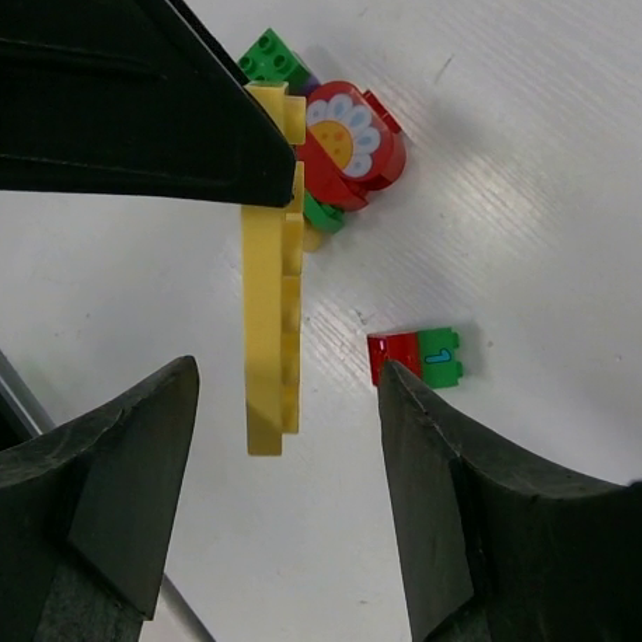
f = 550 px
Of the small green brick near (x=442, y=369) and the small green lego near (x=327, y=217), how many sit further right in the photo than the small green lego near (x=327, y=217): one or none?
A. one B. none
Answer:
A
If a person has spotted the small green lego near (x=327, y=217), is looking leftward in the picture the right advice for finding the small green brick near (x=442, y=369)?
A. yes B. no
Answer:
B
